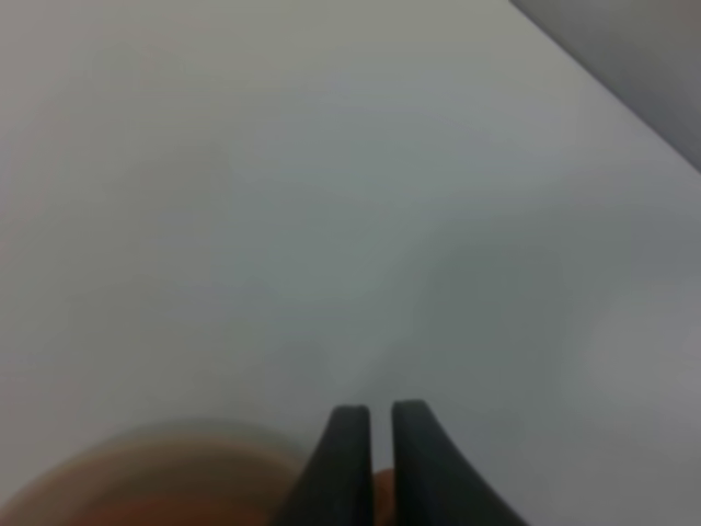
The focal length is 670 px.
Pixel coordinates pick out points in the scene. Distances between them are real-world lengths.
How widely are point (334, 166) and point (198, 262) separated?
0.049 meters

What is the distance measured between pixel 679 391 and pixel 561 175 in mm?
73

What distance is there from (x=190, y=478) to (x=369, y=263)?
0.076m

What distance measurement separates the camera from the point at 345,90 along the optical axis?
206 millimetres

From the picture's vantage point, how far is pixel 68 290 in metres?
0.176

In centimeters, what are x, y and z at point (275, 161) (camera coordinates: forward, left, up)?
(19.7, 2.3, 3.0)

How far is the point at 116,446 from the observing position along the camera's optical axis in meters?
0.172

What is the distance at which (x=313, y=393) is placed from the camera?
0.184m

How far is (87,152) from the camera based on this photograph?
0.186 m

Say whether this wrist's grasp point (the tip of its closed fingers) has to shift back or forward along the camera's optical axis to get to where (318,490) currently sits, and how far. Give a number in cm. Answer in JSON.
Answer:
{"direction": "back", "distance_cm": 2.5}

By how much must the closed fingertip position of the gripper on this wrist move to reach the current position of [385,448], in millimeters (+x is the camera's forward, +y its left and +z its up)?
(64, -6, -21)

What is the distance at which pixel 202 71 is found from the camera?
19.9 centimetres

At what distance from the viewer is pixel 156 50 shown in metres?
0.197

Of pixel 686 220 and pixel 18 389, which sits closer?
pixel 18 389

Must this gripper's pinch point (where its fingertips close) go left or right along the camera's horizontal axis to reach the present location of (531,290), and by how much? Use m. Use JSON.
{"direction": "right", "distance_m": 0.051}

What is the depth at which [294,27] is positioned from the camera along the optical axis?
0.207m

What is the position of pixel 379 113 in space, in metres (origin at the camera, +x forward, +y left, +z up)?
(0.206, -0.008, 0.046)

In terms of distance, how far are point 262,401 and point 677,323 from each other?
5.00 inches

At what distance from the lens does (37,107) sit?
0.186 metres

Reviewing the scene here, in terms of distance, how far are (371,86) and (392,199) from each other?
37 millimetres

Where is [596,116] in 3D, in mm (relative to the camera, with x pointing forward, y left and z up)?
(218, -79, 48)

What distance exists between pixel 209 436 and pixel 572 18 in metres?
0.178

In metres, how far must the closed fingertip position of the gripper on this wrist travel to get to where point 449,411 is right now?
0.073
